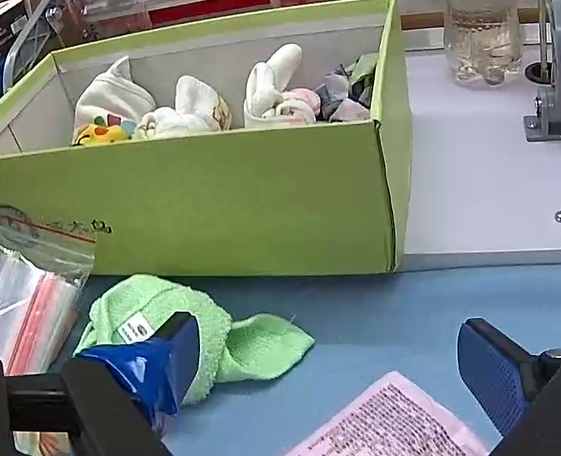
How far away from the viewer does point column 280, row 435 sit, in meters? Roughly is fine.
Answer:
about 0.25m
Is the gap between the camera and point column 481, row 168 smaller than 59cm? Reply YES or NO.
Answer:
YES
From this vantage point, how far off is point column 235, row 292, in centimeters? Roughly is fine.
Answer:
about 32cm
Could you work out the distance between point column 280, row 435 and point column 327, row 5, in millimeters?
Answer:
about 263mm
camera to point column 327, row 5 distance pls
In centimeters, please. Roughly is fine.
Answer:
about 35cm
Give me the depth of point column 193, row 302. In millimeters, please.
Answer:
about 272mm
